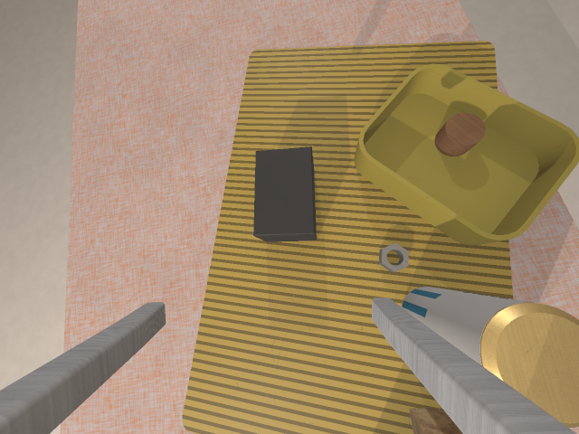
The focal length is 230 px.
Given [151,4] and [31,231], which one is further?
[31,231]

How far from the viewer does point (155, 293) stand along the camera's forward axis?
285 mm

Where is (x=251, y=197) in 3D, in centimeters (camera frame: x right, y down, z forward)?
(-4.7, -2.4, 29.2)

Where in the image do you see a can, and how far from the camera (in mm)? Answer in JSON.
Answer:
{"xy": [510, 343], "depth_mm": 111}

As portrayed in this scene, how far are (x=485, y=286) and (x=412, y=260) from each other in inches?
2.77

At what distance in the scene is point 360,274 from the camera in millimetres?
254

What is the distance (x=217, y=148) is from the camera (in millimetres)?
317

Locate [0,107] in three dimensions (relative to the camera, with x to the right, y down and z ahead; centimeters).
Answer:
(-175.9, -66.9, 143.0)

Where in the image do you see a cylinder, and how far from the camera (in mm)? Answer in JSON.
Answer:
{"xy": [460, 134], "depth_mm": 243}

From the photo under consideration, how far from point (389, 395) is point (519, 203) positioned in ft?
0.750

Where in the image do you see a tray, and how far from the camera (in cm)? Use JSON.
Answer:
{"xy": [476, 177], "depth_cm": 25.5}

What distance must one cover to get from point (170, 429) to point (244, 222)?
0.232 m

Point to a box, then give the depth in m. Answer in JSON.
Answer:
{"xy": [285, 195], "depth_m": 0.231}

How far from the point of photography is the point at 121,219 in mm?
315

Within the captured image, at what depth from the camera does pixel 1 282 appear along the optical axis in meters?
1.147

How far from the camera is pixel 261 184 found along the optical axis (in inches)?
9.34

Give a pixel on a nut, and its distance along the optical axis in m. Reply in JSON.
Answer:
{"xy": [401, 254], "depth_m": 0.243}

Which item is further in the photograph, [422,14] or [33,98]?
[33,98]

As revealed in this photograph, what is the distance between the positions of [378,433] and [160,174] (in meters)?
0.382

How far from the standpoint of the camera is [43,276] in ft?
3.674

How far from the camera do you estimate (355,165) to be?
282 mm

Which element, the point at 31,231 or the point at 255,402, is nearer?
the point at 255,402
